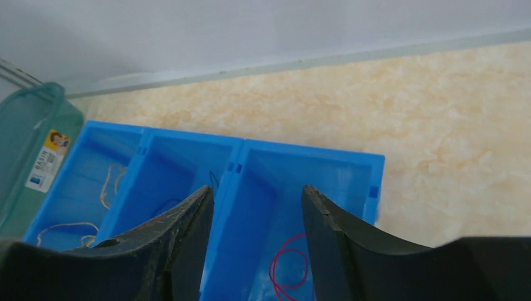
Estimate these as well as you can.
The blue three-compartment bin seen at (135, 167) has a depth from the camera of 36.2 centimeters.
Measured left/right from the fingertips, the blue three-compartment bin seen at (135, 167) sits 17.0 centimeters to the left.
